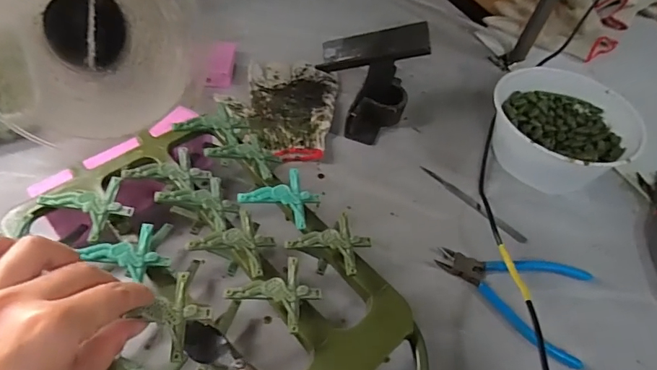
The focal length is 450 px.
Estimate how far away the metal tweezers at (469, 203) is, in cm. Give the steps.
Opposite edges: (423, 166), (525, 242)
True size across the view ~ 14.6 cm
Size in the image = sqrt((525 - 423)**2 + (242 - 166)**2) = 127 px
Distance = focal length * true size / size in the image = 450 * 14.6 / 127 = 51.7 cm
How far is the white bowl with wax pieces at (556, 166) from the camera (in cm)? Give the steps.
Opposite edges: (492, 133), (646, 133)
True size across the view ~ 18.7 cm
Size in the image = 646 - 492 = 154 px
Distance = focal length * true size / size in the image = 450 * 18.7 / 154 = 54.6 cm
